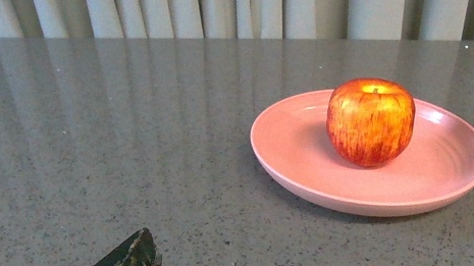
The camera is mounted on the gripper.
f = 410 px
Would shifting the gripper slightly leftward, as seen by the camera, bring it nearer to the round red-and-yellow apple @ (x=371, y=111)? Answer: no
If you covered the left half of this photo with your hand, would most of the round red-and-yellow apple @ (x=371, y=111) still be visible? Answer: yes
